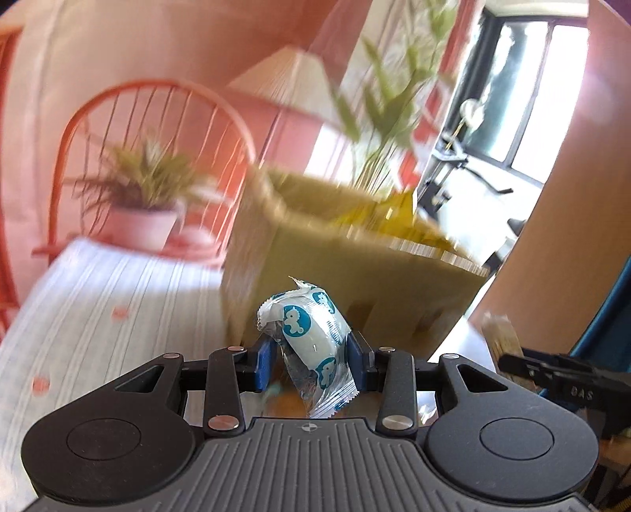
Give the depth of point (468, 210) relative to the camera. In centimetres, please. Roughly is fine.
147
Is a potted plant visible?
yep
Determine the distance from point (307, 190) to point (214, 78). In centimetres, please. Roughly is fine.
27
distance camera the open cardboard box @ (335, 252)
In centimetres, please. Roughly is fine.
25
